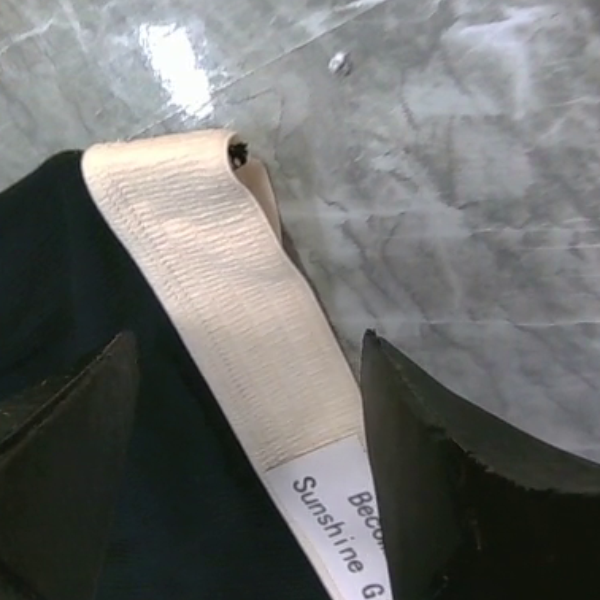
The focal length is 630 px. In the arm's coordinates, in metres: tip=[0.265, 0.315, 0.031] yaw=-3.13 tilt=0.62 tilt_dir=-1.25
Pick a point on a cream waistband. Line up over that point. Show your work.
Cream waistband: at (215, 292)
Where the gripper would land: (249, 343)
Error right in the picture: about -0.008 m
Error up in the picture: about 0.014 m
Picture right, in the arm's axes = (cos(yaw), sin(yaw)) = (cos(-3.13), sin(-3.13)) = (-1.000, -0.012)
Picture up, in the arm's axes = (-sin(yaw), cos(yaw)) = (0.012, -1.000)
Move = error right * picture right + error up * picture up = -0.008 * (-1.000, -0.012) + 0.014 * (0.012, -1.000) = (0.008, -0.014) m
Goal = tip + move = (0.265, 0.315) + (0.008, -0.014) = (0.273, 0.301) m
Length of the move = sqrt(0.008^2 + (-0.014)^2) = 0.016 m
Lined up already (within 0.02 m)? 0.016 < 0.02, so yes
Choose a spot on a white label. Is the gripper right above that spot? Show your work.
White label: at (359, 529)
Where the gripper would land: (249, 343)
Error right in the picture: about 0.028 m
Error up in the picture: about -0.055 m
Picture right, in the arm's axes = (cos(yaw), sin(yaw)) = (cos(-3.13), sin(-3.13)) = (-1.000, -0.012)
Picture up, in the arm's axes = (-sin(yaw), cos(yaw)) = (0.012, -1.000)
Move = error right * picture right + error up * picture up = 0.028 * (-1.000, -0.012) + (-0.055) * (0.012, -1.000) = (-0.029, 0.055) m
Goal = tip + move = (0.265, 0.315) + (-0.029, 0.055) = (0.236, 0.370) m
Length of the move = sqrt((-0.029)^2 + 0.055^2) = 0.062 m
Lined up (within 0.02 m)? 0.062 >= 0.02, so no
